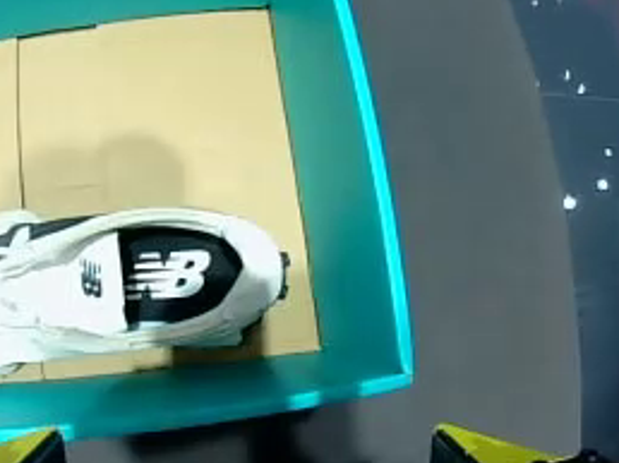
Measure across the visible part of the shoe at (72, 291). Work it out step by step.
True size ≈ 7.2 cm
Opposite edges: (64, 222), (81, 353)
Apparent size = √((81 − 64)² + (353 − 222)²) = 132 px
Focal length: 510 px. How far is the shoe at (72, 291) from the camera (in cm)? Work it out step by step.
Distance = focal length × true size ÷ apparent size = 510 × 7.2 ÷ 132 = 27.8 cm
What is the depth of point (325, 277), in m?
0.351
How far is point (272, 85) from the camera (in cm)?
39.2
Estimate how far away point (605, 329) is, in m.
0.444
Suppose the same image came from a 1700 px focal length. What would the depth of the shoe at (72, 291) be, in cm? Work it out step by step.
Distance = focal length × true size ÷ apparent size = 1700 × 7.2 ÷ 132 = 92.7 cm
